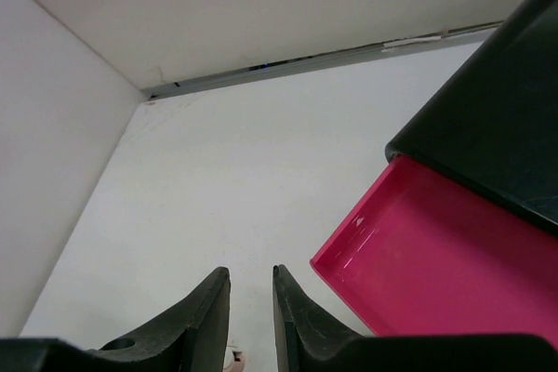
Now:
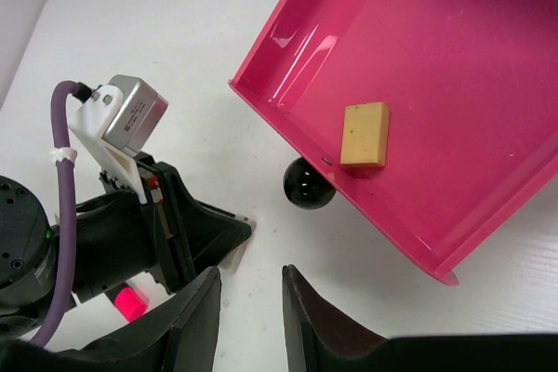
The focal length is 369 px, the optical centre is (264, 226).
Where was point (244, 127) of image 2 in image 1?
hidden
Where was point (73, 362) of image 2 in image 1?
on the gripper
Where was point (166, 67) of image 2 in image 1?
[221, 220]
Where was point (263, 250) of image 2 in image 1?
out of view
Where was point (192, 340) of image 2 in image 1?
on the gripper
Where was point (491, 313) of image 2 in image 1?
out of view
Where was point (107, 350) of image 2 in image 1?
on the gripper
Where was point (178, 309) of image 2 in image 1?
on the gripper
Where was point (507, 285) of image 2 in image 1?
out of view
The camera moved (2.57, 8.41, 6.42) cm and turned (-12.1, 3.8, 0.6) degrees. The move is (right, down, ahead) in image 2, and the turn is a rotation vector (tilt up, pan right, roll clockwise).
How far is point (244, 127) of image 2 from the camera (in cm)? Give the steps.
Same point in image 1: hidden, so can't triangulate
Depth ≈ 38.8 cm
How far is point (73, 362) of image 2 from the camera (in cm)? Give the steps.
Same point in image 1: it moves with the camera, so can't triangulate
Depth ≈ 4.1 cm
